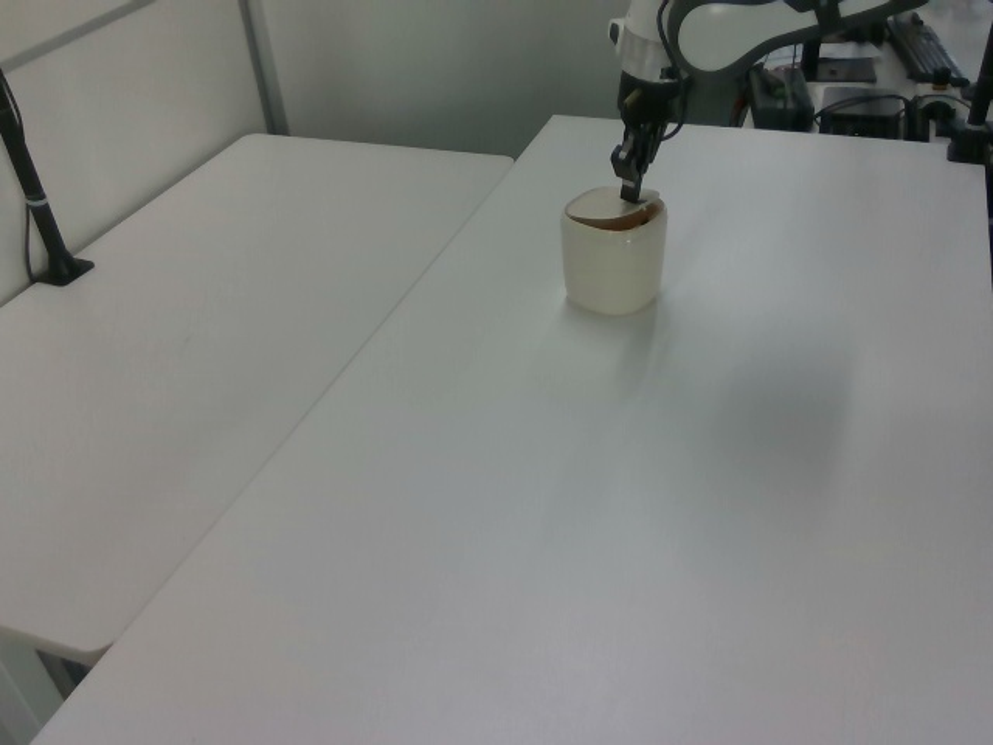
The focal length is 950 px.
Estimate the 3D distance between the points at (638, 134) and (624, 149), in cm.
2.4
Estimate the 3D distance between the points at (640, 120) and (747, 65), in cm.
19.8
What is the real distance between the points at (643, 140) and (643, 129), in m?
0.019
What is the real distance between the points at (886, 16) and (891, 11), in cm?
0.6
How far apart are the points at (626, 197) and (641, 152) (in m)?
0.075
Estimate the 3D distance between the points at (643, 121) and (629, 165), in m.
0.053
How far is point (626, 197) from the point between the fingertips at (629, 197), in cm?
1.5
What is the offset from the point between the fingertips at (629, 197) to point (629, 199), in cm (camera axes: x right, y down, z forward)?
-0.2, 0.5, -1.4
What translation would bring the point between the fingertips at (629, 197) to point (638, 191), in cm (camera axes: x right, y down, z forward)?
1.1, -0.6, -1.0
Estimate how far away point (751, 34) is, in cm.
92.8
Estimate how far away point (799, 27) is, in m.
0.911
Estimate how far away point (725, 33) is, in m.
0.933
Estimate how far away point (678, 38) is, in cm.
96.0
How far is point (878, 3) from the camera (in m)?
0.877
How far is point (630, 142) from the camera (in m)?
1.154
